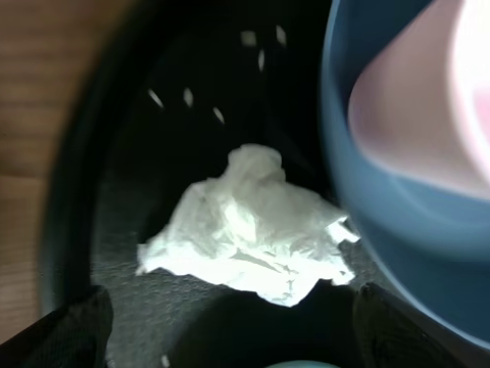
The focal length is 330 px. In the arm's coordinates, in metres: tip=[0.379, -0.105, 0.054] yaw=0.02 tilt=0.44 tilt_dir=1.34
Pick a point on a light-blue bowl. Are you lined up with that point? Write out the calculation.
Light-blue bowl: at (463, 250)
Going straight down, the gripper lands at: (219, 263)
Error right in the picture ≈ 0.124 m
Error up in the picture ≈ -0.001 m
Picture right, in the arm's axes = (cos(yaw), sin(yaw)) = (cos(0.02), sin(0.02)) = (1.000, 0.020)
Picture up, in the arm's axes = (-sin(yaw), cos(yaw)) = (-0.020, 1.000)
Move = error right × picture right + error up × picture up = 0.124 × (1.000, 0.020) + (-0.001) × (-0.020, 1.000) = (0.124, 0.001) m
New position = tip + move = (0.379, -0.105) + (0.124, 0.001) = (0.503, -0.104) m
Distance to move = √(0.124² + 0.001²) = 0.124 m
Lined up (within 0.02 m)? 0.124 ≥ 0.02, so no
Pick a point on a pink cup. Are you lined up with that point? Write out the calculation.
Pink cup: at (454, 97)
Going straight down, the gripper lands at: (219, 263)
Error right in the picture ≈ 0.048 m
Error up in the picture ≈ 0.054 m
Picture right, in the arm's axes = (cos(yaw), sin(yaw)) = (cos(0.02), sin(0.02)) = (1.000, 0.020)
Picture up, in the arm's axes = (-sin(yaw), cos(yaw)) = (-0.020, 1.000)
Move = error right × picture right + error up × picture up = 0.048 × (1.000, 0.020) + 0.054 × (-0.020, 1.000) = (0.047, 0.055) m
New position = tip + move = (0.379, -0.105) + (0.047, 0.055) = (0.426, -0.050) m
Distance to move = √(0.047² + 0.055²) = 0.072 m
Lined up (within 0.02 m)? 0.072 ≥ 0.02, so no
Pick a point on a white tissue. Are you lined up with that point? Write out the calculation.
White tissue: at (253, 234)
Going straight down, the gripper lands at: (219, 263)
Error right in the picture ≈ 0.013 m
Error up in the picture ≈ 0.013 m
Picture right, in the arm's axes = (cos(yaw), sin(yaw)) = (cos(0.02), sin(0.02)) = (1.000, 0.020)
Picture up, in the arm's axes = (-sin(yaw), cos(yaw)) = (-0.020, 1.000)
Move = error right × picture right + error up × picture up = 0.013 × (1.000, 0.020) + 0.013 × (-0.020, 1.000) = (0.013, 0.013) m
New position = tip + move = (0.379, -0.105) + (0.013, 0.013) = (0.392, -0.092) m
Distance to move = √(0.013² + 0.013²) = 0.018 m
Lined up (within 0.02 m)? 0.018 < 0.02, so yes
